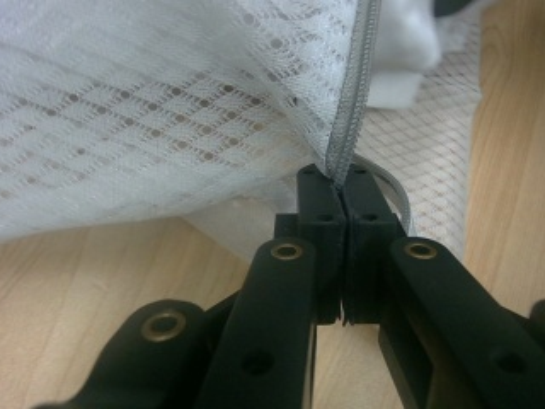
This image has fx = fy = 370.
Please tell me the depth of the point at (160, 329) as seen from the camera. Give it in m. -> 0.064 metres
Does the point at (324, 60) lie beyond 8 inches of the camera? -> no
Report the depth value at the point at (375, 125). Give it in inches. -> 6.9 inches
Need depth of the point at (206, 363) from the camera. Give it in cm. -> 6.3 centimetres
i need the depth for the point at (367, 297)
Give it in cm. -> 8.2 centimetres
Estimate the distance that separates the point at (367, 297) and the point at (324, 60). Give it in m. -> 0.061 metres
